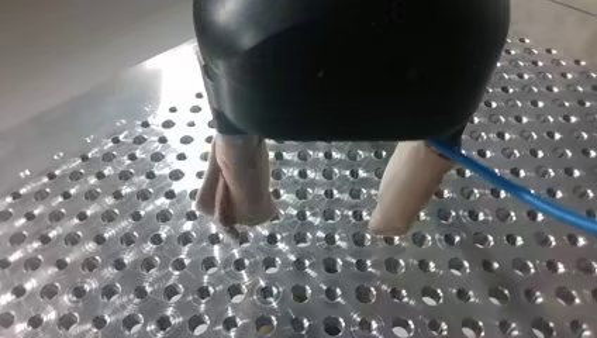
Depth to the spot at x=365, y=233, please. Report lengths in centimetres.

I'd estimate 20.8 centimetres.

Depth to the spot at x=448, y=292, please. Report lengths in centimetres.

I'd estimate 18.6 centimetres.

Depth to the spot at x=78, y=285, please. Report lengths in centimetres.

I'd estimate 19.7 centimetres.

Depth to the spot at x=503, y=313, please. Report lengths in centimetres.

I'd estimate 17.9 centimetres.

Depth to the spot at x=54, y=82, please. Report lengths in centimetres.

I'd estimate 30.2 centimetres.

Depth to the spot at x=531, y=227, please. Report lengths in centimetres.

I'd estimate 20.6 centimetres.

